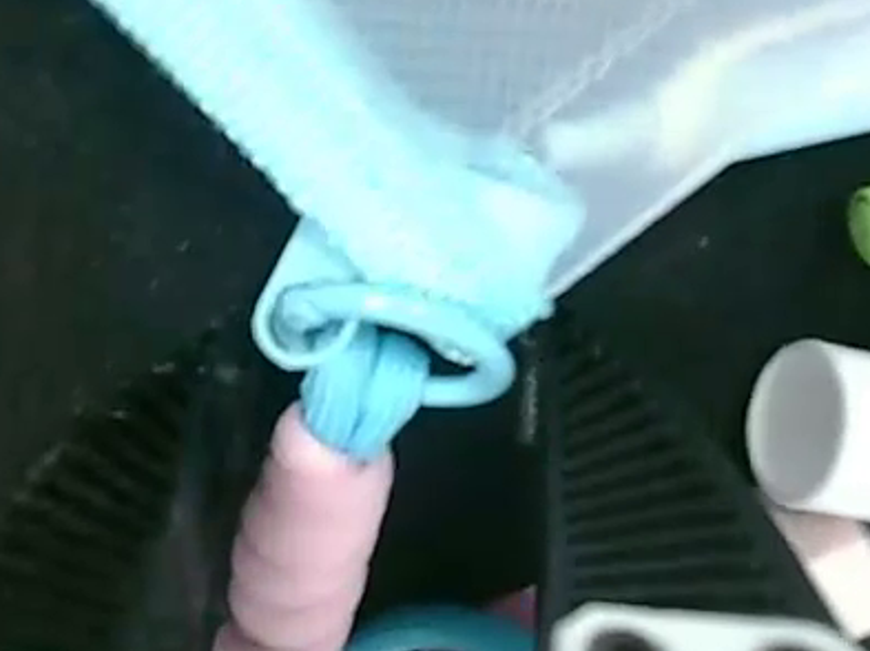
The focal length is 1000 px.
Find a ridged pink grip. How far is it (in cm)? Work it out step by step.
Location: (313, 514)
Endpoints: (236, 548), (364, 582)
Size in pixels = sqrt((364 - 236)^2 + (582 - 548)^2) = 132 px
Real size ≈ 1.5 cm
Depth = focal length * real size / size in pixels = 1000 * 1.5 / 132 = 11.4 cm
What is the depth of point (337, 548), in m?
0.11
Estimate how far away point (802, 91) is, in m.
0.12
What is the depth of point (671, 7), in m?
0.11
